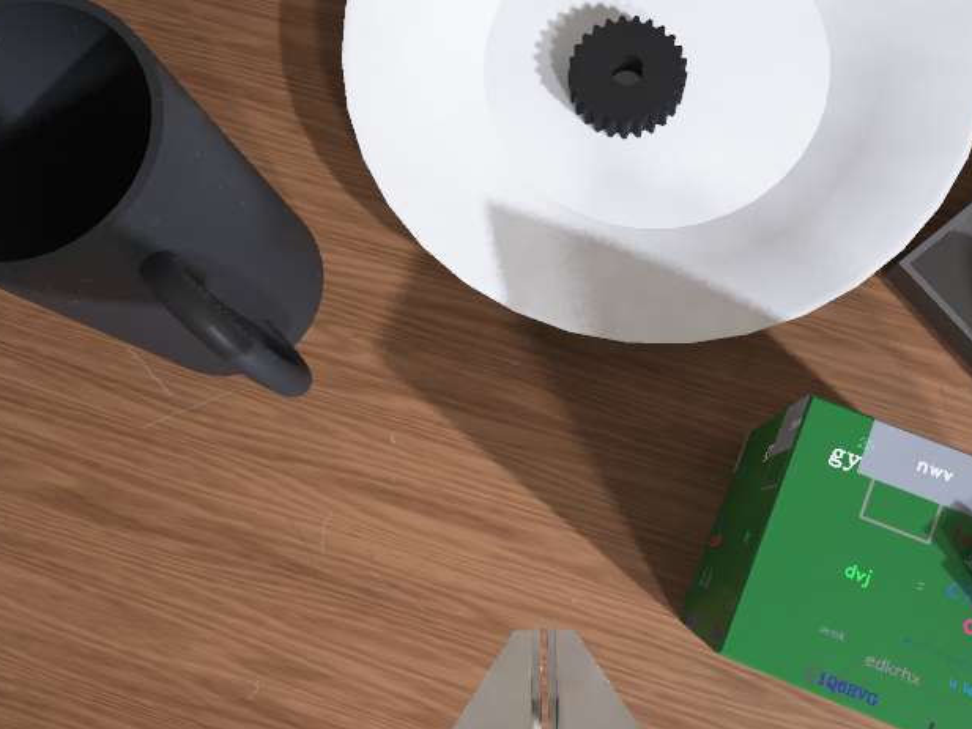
Say the move that gets the fingers lined up with the gear seen at <632, 55>. I need it in centimetres. Answer: Right by 3.5 centimetres, then up by 14.7 centimetres
Under 8.6 centimetres from my fingertips to the mug seen at <172, 214>? Answer yes or no. Answer: No
How far away from the fingertips is the box seen at <895, 586>? I need it in centimetres. Answer: About 10.3 centimetres
Please tell me if, in the camera image, the end effector must shift up or down to be aimed at the plate seen at <686, 203>. Answer: Up
side-to-side offset of the plate seen at <686, 203> from fingertips
I need it in centimetres. Answer: Right by 5.5 centimetres
What translation, sideways and vertical only, points the jaws at the spot at <446, 427>? I need it in centimetres. Answer: Left by 3.5 centimetres, then up by 1.0 centimetres
In the gripper frame, what is the left/right and up/down move toward the spot at <306, 7>? I need it in centimetres. Answer: Left by 9.5 centimetres, then up by 17.4 centimetres
